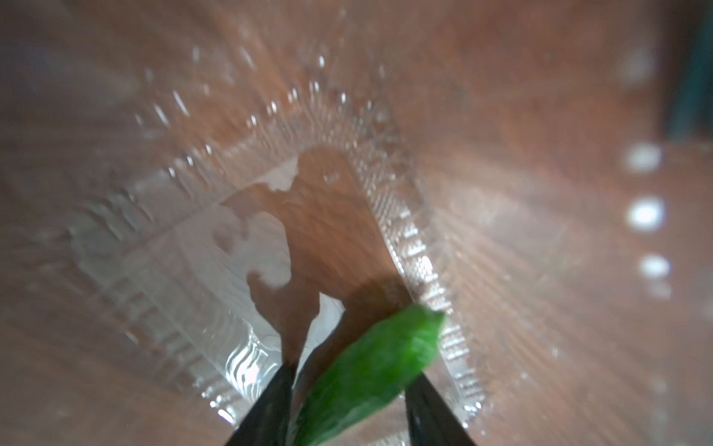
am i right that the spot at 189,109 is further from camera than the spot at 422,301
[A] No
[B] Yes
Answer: A
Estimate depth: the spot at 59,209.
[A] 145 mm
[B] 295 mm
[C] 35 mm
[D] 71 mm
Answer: D
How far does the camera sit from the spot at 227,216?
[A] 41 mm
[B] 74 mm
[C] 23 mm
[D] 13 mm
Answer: B
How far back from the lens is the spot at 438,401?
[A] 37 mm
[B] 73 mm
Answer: B
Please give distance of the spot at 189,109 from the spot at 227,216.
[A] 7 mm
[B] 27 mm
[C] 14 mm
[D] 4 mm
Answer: B
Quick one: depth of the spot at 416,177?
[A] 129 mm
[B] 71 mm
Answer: B
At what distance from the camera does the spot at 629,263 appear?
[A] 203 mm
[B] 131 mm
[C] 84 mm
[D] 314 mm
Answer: C
